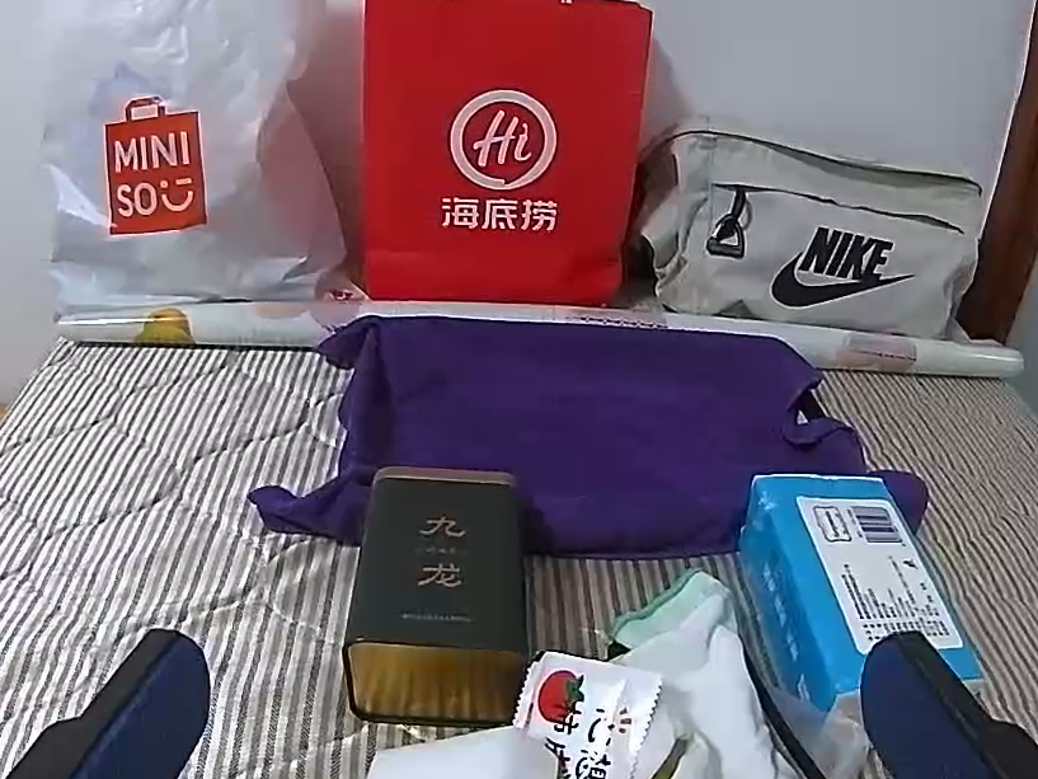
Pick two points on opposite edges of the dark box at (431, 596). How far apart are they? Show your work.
Real size: about 7.6 cm
Edge pixels: (354, 592), (524, 602)
Size in pixels = sqrt((524 - 354)^2 + (602 - 592)^2) = 170 px
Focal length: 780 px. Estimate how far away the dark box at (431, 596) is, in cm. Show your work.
Distance = focal length * real size / size in pixels = 780 * 7.6 / 170 = 34.9 cm
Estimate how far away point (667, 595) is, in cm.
38.5
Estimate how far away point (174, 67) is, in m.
0.496
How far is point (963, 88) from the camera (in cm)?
72.7
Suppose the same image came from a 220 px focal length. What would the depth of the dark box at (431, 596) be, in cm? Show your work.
Distance = focal length * real size / size in pixels = 220 * 7.6 / 170 = 9.8 cm
